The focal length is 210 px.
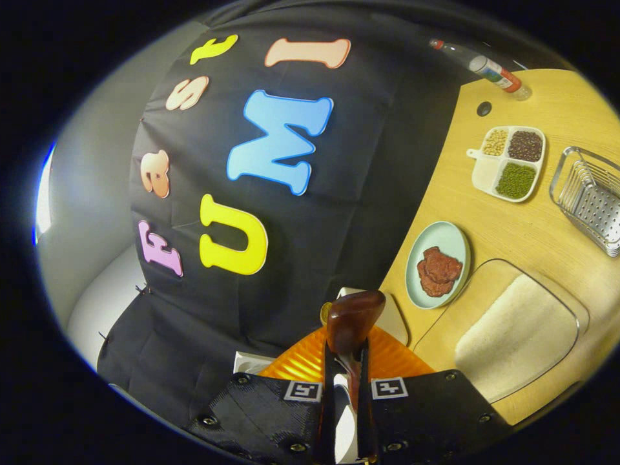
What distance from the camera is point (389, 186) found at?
1.883ft

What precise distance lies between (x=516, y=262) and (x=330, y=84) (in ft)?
2.137

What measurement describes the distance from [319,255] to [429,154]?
1.718 ft

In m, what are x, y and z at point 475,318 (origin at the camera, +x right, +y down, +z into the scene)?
(0.265, 0.165, 0.232)

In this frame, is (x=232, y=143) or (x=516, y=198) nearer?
(x=516, y=198)

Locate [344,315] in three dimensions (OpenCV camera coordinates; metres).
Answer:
(0.014, 0.042, 0.085)

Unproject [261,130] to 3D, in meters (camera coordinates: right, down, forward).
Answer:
(-0.161, -0.351, 0.555)

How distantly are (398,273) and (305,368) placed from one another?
0.579 metres

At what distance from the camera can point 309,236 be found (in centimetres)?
69.2

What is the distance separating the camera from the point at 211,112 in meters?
0.541

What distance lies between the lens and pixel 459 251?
326mm

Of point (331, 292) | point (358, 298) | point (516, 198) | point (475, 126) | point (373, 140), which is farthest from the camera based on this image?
point (331, 292)

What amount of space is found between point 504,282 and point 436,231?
0.234 m

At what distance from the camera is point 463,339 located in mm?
233

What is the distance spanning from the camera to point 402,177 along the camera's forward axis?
0.553m

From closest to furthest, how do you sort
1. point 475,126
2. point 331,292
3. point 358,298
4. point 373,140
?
1. point 358,298
2. point 475,126
3. point 373,140
4. point 331,292

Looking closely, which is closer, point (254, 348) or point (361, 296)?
point (361, 296)

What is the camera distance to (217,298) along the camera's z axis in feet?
2.920

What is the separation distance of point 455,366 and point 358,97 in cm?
75.7

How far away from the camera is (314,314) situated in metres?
0.846

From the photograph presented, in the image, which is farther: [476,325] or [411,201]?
[411,201]

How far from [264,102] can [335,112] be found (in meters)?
0.226

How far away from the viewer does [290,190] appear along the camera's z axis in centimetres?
63.5
